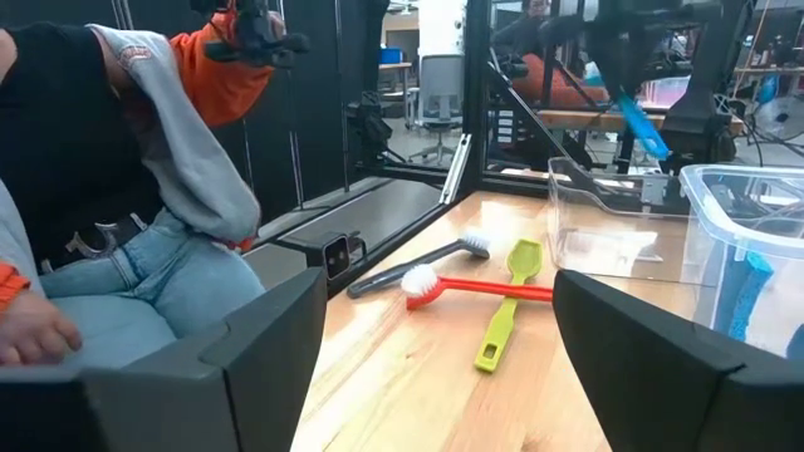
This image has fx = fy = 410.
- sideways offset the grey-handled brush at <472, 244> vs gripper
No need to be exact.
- My estimate is 3 in right.
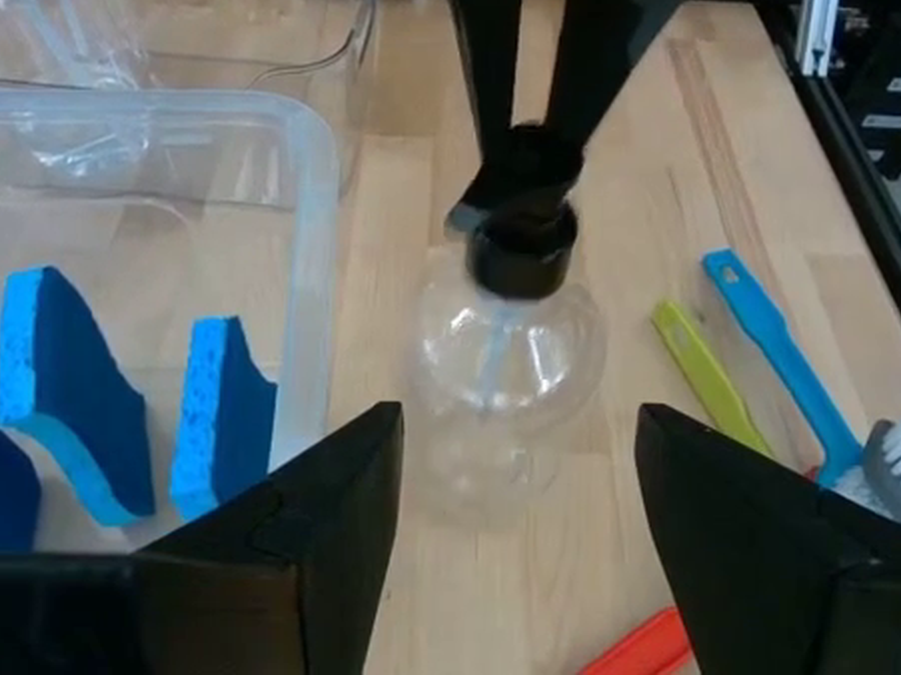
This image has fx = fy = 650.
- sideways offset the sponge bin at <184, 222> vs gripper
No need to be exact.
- My estimate is 7 in left.
